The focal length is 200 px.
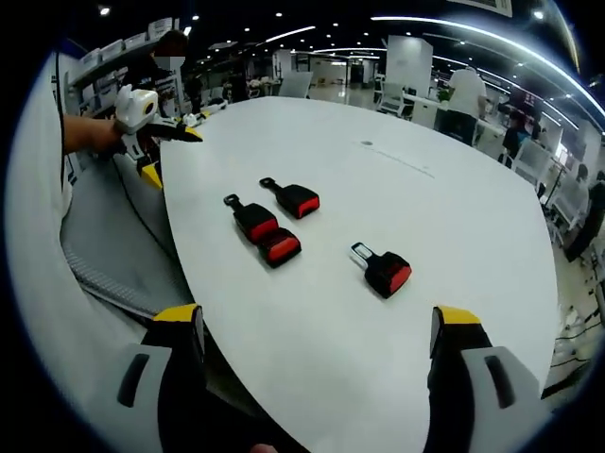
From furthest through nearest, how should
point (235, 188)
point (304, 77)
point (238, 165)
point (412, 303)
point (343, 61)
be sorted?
point (343, 61) → point (304, 77) → point (238, 165) → point (235, 188) → point (412, 303)

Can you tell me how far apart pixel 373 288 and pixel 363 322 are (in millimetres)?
50

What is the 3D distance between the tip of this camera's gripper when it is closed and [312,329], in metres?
0.095

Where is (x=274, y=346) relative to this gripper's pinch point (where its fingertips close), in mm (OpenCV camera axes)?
(-40, 69, 62)

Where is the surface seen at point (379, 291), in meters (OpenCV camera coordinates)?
(0.091, 0.082, 0.233)

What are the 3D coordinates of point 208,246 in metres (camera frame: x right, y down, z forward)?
(-0.160, 0.033, 0.295)

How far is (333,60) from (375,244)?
5.254 meters

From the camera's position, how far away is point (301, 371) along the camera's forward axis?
6.55 inches

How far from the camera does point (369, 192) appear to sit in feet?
1.348

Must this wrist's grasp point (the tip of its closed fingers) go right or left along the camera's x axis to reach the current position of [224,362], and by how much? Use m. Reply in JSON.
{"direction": "left", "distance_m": 0.094}

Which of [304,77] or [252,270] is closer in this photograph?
[252,270]

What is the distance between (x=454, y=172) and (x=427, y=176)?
173 millimetres

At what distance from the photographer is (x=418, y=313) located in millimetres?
209

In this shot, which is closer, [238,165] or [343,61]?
[238,165]

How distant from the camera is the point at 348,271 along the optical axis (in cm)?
26.4

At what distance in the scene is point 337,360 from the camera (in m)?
0.174

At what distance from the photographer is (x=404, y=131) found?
0.770 metres

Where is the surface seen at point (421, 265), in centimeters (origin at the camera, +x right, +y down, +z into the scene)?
(17.3, 6.0, 26.6)

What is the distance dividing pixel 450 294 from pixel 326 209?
0.256 meters

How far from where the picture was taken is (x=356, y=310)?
219 mm

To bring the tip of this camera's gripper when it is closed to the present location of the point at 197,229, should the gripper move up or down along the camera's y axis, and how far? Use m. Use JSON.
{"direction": "up", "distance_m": 0.056}

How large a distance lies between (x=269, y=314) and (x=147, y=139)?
39.3cm

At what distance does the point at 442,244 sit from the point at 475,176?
0.521 metres

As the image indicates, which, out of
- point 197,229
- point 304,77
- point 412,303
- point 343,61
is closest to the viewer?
point 412,303

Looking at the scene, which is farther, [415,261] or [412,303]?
[415,261]

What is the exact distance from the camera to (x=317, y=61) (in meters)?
3.623

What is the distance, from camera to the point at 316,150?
1.791 ft
